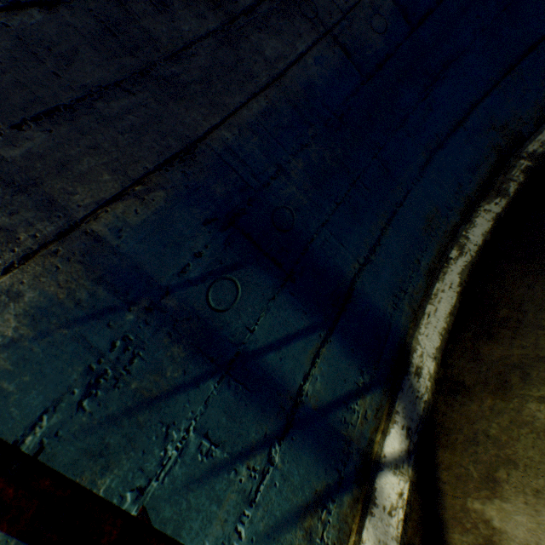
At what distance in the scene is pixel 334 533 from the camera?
979 mm

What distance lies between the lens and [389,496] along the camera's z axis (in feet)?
3.54

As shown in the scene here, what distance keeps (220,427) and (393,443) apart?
0.80 m

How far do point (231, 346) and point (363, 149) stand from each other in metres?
1.34

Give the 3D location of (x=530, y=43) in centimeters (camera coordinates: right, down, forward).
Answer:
(170, -151, 180)

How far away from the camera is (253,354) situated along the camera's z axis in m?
1.03

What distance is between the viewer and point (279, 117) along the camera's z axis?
4.55 feet

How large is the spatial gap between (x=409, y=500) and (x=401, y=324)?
0.76 meters

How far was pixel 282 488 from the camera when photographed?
933 millimetres

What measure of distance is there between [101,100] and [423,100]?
71.7 inches

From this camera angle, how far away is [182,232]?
3.34 ft

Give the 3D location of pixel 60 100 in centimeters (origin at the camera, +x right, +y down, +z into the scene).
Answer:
(-72, -59, 93)

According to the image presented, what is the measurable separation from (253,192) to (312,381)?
86 cm

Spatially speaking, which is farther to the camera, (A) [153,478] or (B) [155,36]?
(B) [155,36]

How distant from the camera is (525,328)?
1220mm

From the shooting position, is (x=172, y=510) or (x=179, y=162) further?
(x=179, y=162)

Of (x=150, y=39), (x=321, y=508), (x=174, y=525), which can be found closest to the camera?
(x=174, y=525)

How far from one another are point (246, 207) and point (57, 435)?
0.96m

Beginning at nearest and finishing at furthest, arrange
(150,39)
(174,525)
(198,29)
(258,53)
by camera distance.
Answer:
(174,525) < (150,39) < (198,29) < (258,53)

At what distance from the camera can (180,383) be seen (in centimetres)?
87

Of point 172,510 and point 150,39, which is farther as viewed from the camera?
point 150,39

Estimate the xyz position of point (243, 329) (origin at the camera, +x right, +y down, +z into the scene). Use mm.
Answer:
(-108, 218, 1034)

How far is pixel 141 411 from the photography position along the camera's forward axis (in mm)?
793
